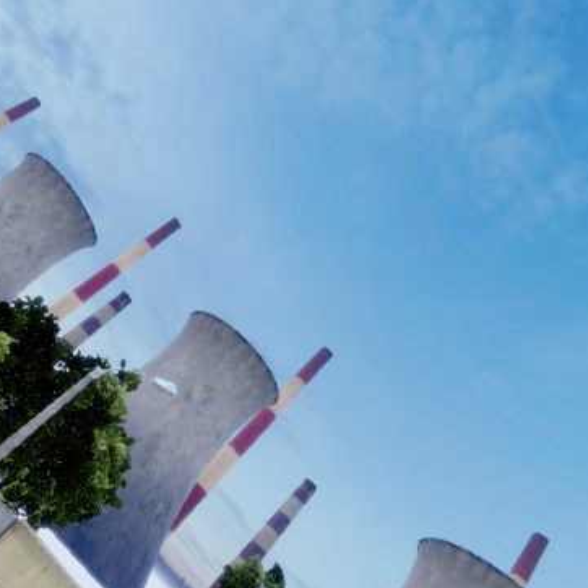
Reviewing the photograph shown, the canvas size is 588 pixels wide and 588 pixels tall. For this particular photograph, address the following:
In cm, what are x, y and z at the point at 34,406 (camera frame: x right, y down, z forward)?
(-970, 425, 1798)

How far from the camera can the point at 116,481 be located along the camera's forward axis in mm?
32611

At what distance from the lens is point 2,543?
17143mm

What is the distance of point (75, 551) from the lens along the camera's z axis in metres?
67.6

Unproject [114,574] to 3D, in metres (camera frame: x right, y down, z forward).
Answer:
(-26.55, 41.08, 71.57)

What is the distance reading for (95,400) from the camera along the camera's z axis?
23.9m

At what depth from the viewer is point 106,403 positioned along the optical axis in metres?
25.1

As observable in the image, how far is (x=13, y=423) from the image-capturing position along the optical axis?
18221 mm

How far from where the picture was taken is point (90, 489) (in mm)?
22324

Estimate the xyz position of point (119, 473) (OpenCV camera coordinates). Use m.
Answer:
(-11.69, 11.93, 32.57)

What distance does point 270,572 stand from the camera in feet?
105

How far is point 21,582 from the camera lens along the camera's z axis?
16.7 meters
